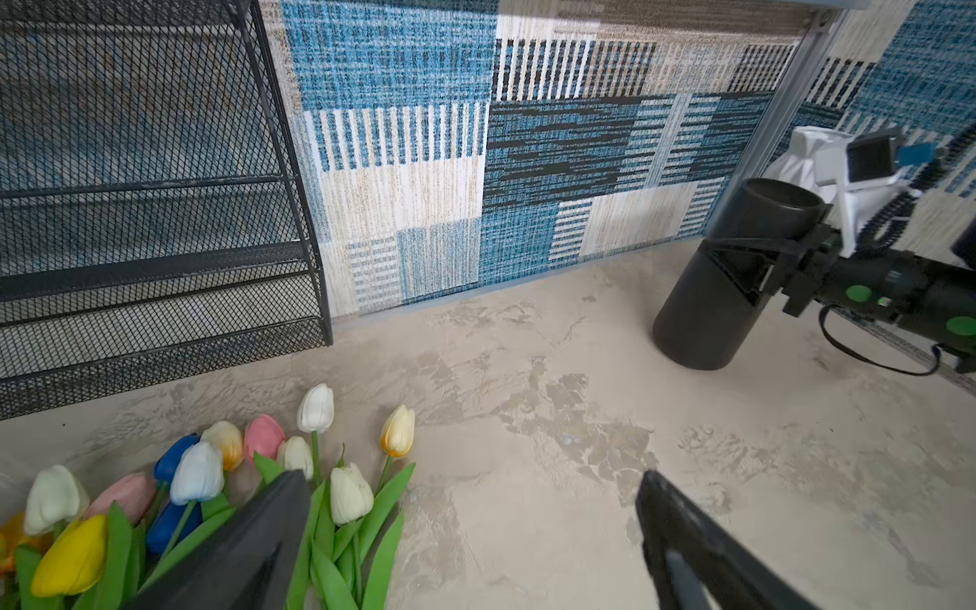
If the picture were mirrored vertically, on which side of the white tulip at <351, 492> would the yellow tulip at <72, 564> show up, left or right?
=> Left
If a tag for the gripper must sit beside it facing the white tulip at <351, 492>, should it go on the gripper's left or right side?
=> Left
